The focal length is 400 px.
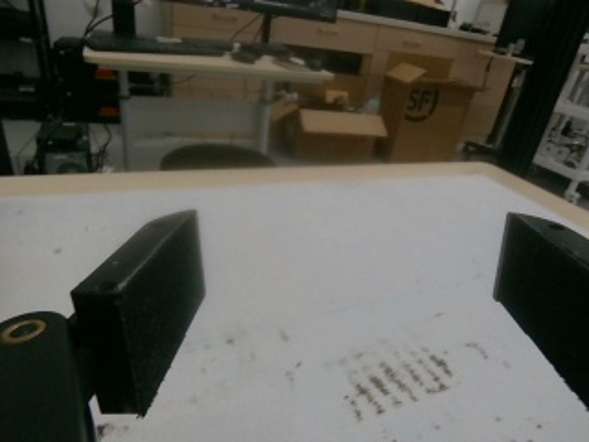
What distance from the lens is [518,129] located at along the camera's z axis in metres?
1.255

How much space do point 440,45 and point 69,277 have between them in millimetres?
3050

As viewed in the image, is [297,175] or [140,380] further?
[297,175]

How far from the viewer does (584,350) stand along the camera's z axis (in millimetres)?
71

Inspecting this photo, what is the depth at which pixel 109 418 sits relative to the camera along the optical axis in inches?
7.21

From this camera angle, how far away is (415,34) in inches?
105.96

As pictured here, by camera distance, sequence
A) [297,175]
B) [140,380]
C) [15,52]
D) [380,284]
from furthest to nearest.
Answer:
[15,52] → [297,175] → [380,284] → [140,380]

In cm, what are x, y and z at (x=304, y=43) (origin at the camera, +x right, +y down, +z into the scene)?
(6.6, -112.4, 252.8)

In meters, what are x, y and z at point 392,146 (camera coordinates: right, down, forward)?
(0.625, -0.472, 2.513)

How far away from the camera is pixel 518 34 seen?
8.293 feet

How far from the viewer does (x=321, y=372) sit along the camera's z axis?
21.9 cm

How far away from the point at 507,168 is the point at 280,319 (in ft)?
4.244

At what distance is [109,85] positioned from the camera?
244.0 centimetres

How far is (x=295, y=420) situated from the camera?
192 mm

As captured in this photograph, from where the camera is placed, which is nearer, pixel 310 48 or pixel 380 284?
pixel 380 284

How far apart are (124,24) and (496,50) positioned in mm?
2357

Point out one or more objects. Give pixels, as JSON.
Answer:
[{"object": "brass-coloured ring", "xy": [23, 328]}]

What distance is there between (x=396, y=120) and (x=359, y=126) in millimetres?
265
